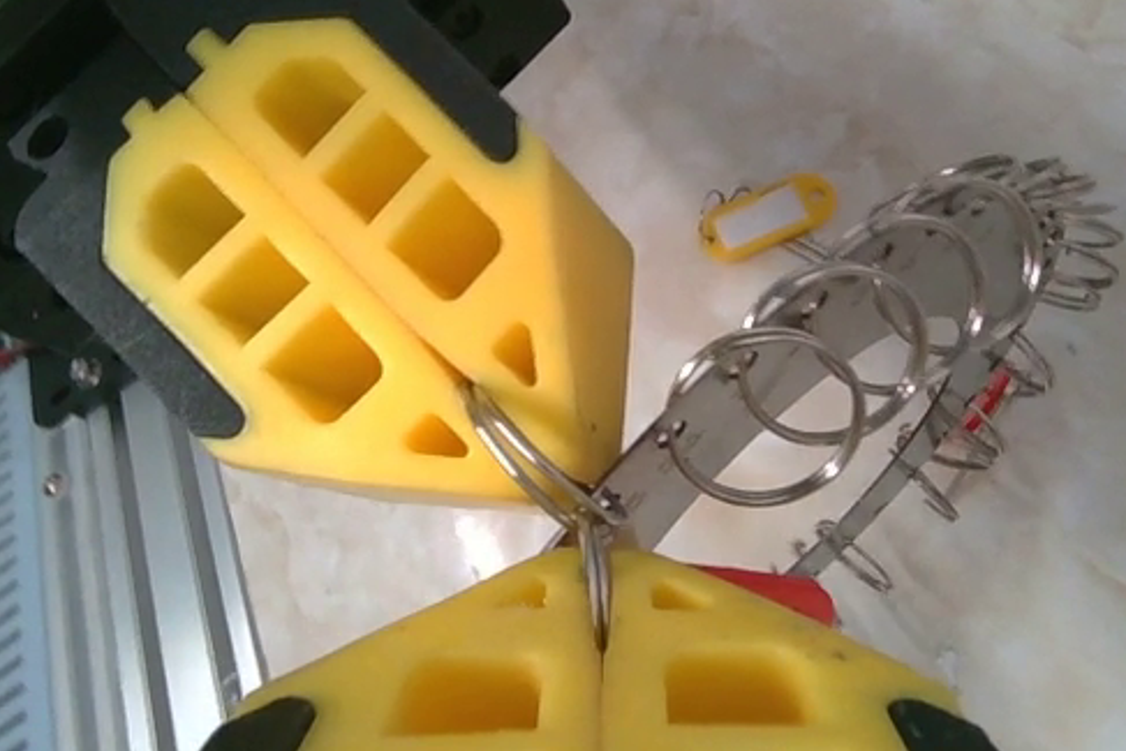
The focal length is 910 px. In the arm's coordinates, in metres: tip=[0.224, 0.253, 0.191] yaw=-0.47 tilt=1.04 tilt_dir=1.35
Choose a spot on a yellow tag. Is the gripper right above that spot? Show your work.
Yellow tag: pixel (782, 211)
Where the gripper would land: (865, 716)
Error right in the image: about -0.003 m
Error up in the image: about 0.154 m
Image right, in the arm's axes = (cos(yaw), sin(yaw)) = (cos(-0.47), sin(-0.47)) = (0.892, -0.453)
Image up, in the arm's axes = (-sin(yaw), cos(yaw)) = (0.453, 0.892)
Move = error right * image right + error up * image up = -0.003 * (0.892, -0.453) + 0.154 * (0.453, 0.892) = (0.067, 0.139) m
New position = tip + move = (0.224, 0.253) + (0.067, 0.139) = (0.291, 0.392) m
Length of the move = sqrt(0.067^2 + 0.139^2) = 0.154 m
Lined up (within 0.02 m)? 0.154 >= 0.02, so no
